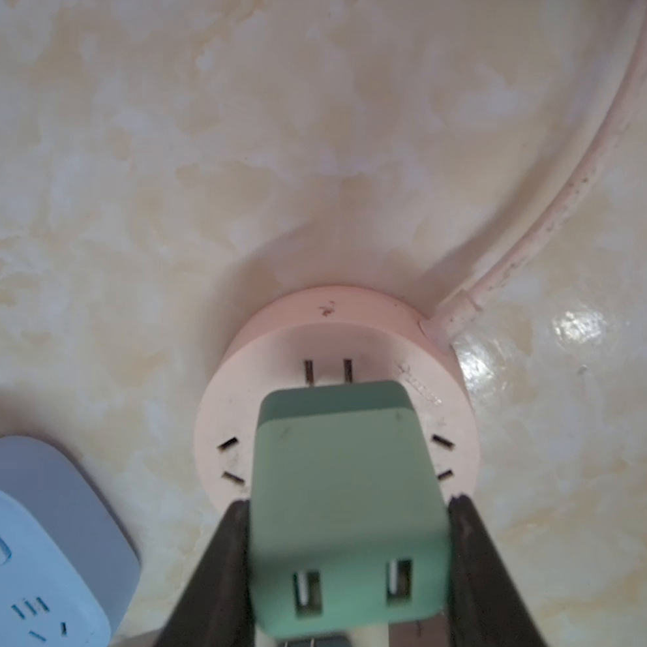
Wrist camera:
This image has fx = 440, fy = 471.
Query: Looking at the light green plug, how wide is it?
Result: 1.5 inches
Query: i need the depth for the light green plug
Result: 3.2 inches
